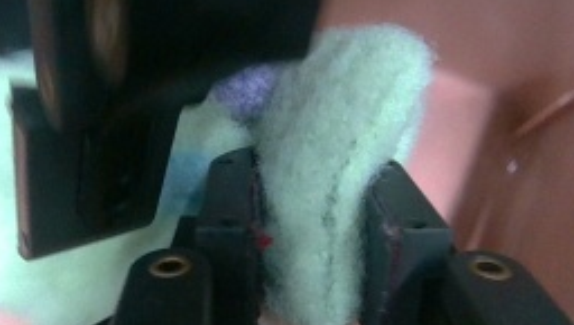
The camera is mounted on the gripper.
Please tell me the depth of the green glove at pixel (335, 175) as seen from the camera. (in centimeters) Maybe 9 cm.
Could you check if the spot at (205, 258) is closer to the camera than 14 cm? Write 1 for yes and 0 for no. 1
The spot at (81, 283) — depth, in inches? Somewhere near 4 in.
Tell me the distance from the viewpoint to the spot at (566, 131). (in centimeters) Estimated at 14 cm.
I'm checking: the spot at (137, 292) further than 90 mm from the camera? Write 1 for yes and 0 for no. 0
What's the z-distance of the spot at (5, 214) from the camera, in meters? The depth is 0.10 m.
